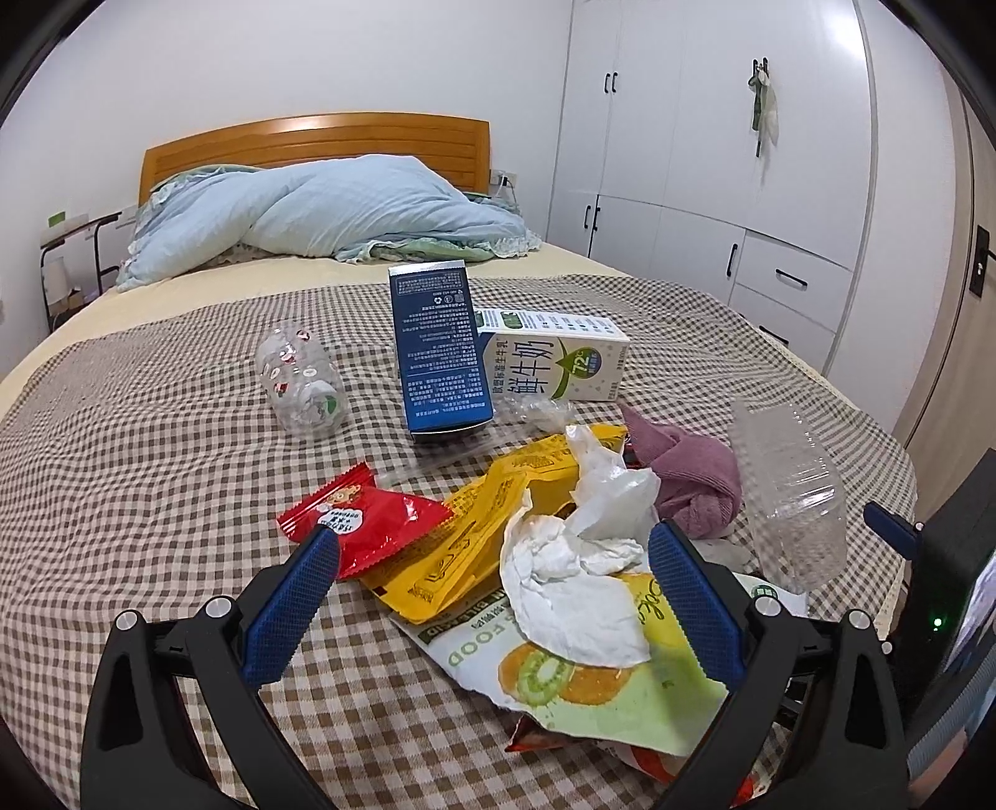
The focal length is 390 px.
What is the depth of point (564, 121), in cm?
166.3
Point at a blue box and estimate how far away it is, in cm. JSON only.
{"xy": [444, 384], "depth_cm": 27.0}
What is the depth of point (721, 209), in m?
1.043
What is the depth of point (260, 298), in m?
0.618
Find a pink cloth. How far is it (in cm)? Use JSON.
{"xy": [696, 471], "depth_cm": 21.6}
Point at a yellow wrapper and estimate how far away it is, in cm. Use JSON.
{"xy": [437, 569], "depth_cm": 16.7}
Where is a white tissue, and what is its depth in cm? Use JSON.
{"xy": [565, 600], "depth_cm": 14.7}
